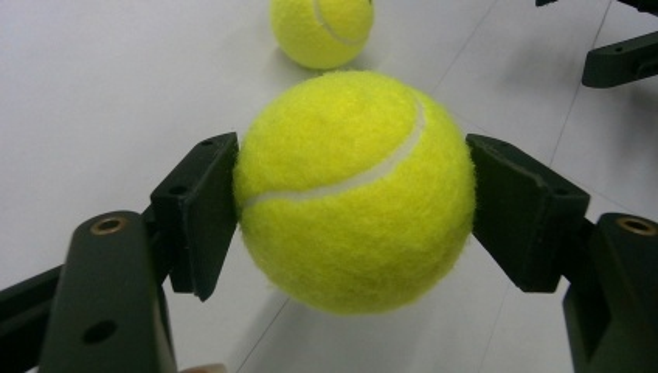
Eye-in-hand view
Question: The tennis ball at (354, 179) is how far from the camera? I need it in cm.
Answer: 7.7

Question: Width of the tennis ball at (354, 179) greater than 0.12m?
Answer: no

